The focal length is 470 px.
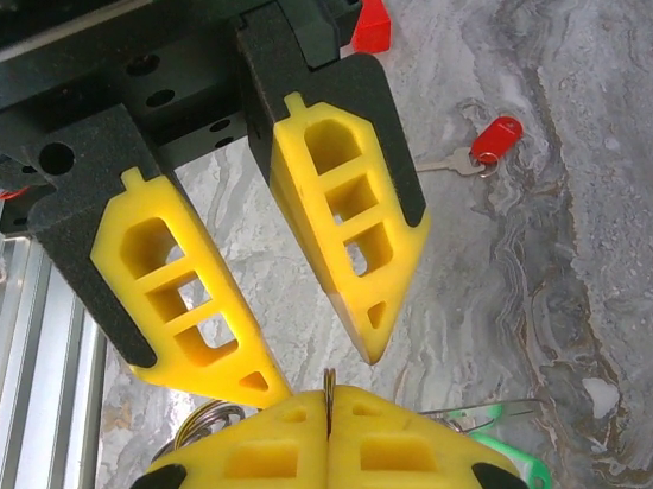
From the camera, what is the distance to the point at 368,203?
0.349ft

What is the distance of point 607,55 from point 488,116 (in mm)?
117

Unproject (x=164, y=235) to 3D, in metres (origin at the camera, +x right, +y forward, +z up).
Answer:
(-0.035, 0.100, 0.002)

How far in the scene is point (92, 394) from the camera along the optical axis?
0.29 metres

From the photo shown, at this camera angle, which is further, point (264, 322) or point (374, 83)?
point (264, 322)

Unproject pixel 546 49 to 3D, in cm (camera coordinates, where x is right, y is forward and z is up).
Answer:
(18.0, 37.5, 16.0)

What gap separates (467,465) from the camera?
63mm

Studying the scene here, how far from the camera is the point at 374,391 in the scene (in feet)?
0.90

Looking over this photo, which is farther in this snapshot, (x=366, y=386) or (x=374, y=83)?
(x=366, y=386)

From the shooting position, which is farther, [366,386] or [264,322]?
[264,322]

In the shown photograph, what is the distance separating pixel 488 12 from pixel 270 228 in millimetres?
273

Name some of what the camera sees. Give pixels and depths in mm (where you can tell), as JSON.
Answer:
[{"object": "red key", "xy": [494, 140], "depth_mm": 333}, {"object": "green key", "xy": [514, 457]}]

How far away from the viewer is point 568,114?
0.35 meters

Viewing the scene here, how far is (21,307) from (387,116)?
318mm

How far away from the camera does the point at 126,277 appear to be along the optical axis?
0.297 feet

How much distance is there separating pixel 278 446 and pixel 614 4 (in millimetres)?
471

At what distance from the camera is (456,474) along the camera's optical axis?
6.1cm

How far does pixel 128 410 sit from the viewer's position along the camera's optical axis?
0.28 meters
